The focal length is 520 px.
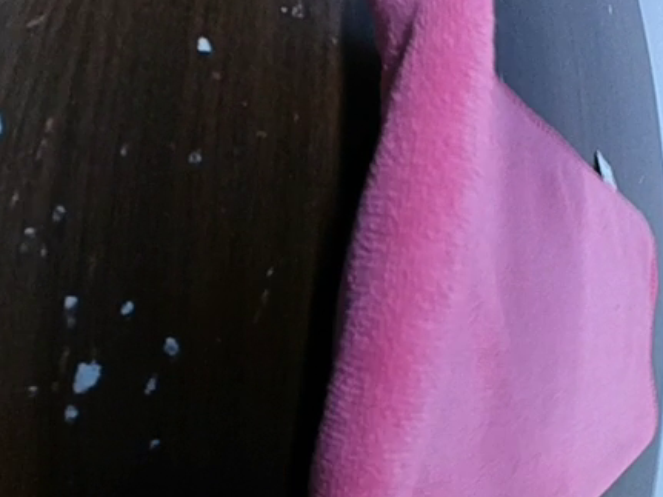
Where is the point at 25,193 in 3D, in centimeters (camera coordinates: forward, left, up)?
(6.7, 4.4, 0.9)

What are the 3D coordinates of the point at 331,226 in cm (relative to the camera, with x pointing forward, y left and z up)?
(11.1, 0.0, 0.5)

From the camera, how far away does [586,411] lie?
0.613 ft

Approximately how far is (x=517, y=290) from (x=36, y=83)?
0.13 meters

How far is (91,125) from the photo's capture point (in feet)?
0.25

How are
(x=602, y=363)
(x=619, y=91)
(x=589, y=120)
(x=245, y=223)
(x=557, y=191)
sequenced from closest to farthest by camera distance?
(x=245, y=223)
(x=557, y=191)
(x=602, y=363)
(x=589, y=120)
(x=619, y=91)

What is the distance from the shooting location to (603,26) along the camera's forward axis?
12.50 inches

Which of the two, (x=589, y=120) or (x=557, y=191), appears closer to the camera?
(x=557, y=191)

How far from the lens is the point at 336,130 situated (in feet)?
0.37

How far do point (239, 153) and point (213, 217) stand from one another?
0.045ft

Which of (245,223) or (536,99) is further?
(536,99)

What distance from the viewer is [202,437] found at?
0.278 ft

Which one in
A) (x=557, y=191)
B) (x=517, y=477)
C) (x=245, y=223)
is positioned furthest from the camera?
(x=557, y=191)

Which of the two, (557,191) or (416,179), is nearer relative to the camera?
(416,179)

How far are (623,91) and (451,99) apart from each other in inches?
13.37

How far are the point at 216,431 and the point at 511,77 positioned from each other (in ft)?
0.54

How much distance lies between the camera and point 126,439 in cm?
7.5

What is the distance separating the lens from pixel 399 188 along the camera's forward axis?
0.273 feet

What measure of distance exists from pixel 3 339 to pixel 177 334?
29mm

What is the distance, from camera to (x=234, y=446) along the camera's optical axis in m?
0.09

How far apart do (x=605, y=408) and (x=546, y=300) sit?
0.277 ft

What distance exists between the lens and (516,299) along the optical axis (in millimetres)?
147

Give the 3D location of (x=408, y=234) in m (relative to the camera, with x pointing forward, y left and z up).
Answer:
(0.082, -0.012, 0.002)
